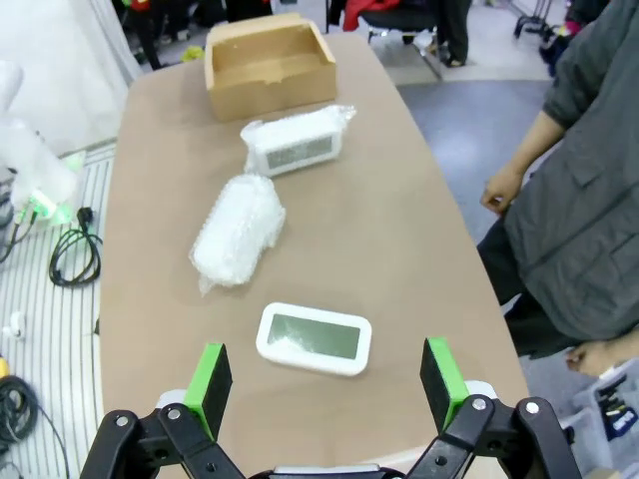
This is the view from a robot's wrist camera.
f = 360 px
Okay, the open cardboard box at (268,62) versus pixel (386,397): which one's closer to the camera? pixel (386,397)
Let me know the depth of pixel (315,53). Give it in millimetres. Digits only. 762
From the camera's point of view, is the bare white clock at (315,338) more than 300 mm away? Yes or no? Yes
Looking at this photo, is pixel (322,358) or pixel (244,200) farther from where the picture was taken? pixel (244,200)
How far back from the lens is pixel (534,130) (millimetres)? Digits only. 593
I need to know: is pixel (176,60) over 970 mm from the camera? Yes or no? Yes
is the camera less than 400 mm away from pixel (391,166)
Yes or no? No
